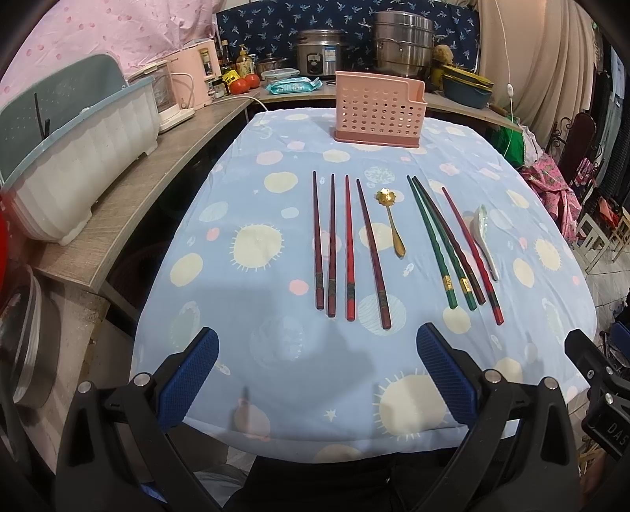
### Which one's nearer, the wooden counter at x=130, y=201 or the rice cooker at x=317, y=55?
wooden counter

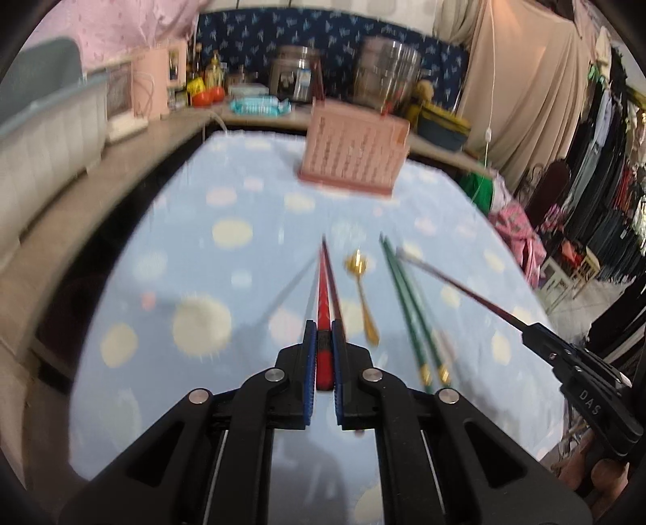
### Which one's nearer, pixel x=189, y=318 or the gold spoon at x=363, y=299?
pixel x=189, y=318

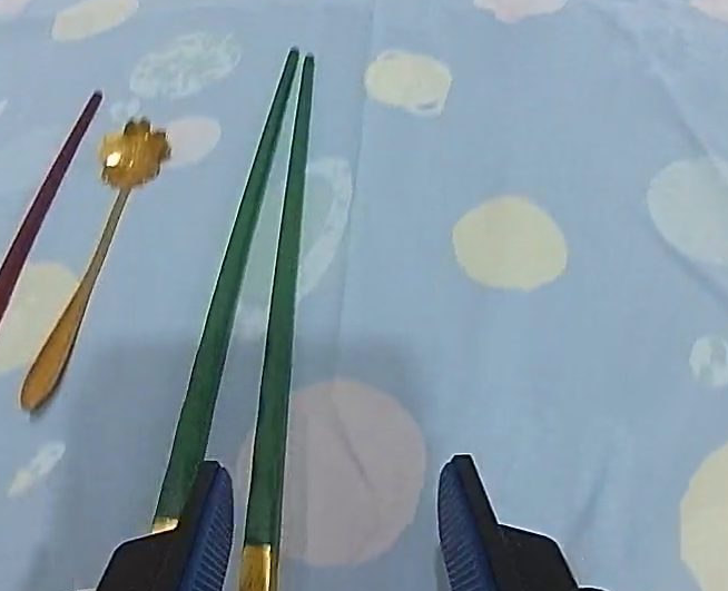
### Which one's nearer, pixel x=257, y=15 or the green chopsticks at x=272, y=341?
green chopsticks at x=272, y=341

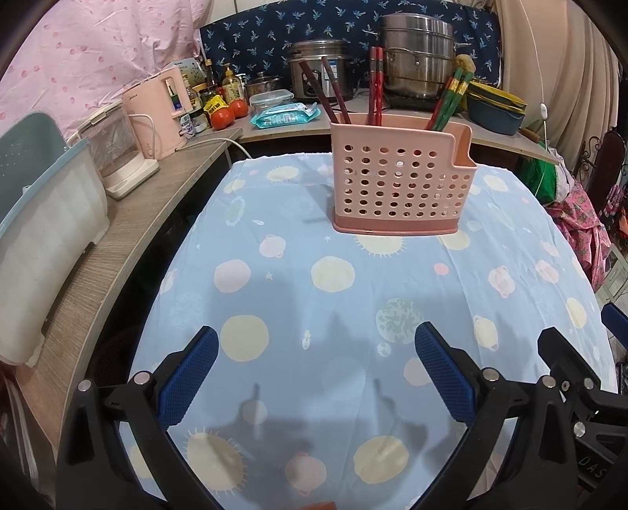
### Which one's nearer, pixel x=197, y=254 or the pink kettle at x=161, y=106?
pixel x=197, y=254

